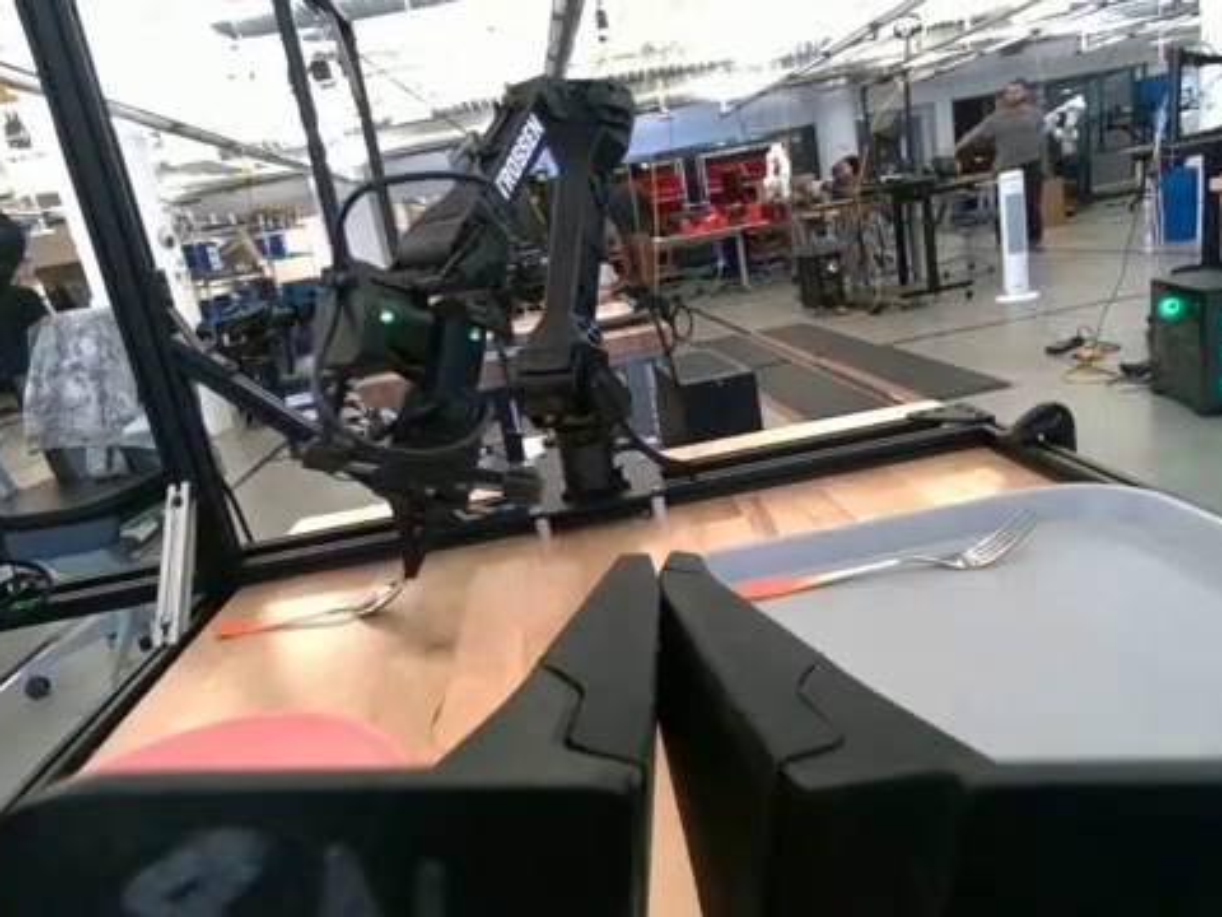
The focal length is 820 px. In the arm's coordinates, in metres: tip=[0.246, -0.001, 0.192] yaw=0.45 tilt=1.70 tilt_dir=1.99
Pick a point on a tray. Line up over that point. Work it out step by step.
Tray: pixel (1157, 638)
Where the gripper would land: below the picture
Offset right in the picture ≈ 0.256 m
Offset up in the picture ≈ 0.291 m
Picture right, in the arm's axes = (cos(yaw), sin(yaw)) = (cos(0.45), sin(0.45)) = (0.900, 0.435)
Picture up, in the arm's axes = (-sin(yaw), cos(yaw)) = (-0.435, 0.900)
Move = offset right × picture right + offset up × picture up = 0.256 × (0.900, 0.435) + 0.291 × (-0.435, 0.900) = (0.104, 0.373) m
New position = tip + move = (0.246, -0.001) + (0.104, 0.373) = (0.350, 0.372) m
Length of the move = √(0.104² + 0.373²) = 0.387 m
Lined up to begin with (within 0.02 m)? 0.387 ≥ 0.02, so no
